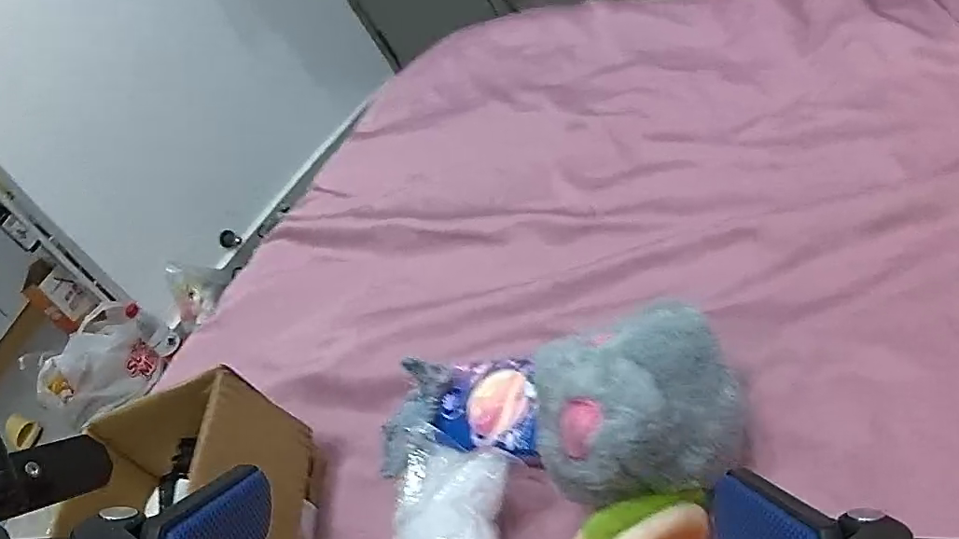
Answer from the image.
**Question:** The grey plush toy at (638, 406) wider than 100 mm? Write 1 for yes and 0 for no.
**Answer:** 0

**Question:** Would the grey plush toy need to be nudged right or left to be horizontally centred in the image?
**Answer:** left

